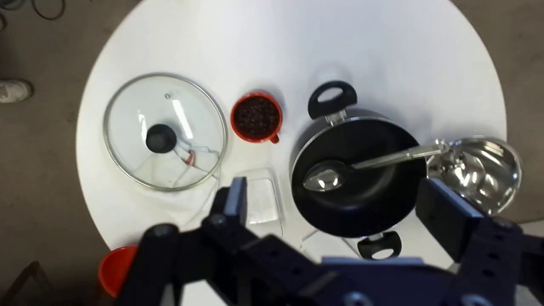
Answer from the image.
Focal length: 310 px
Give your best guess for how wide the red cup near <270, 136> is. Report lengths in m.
0.10 metres

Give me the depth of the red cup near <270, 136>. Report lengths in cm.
56 centimetres

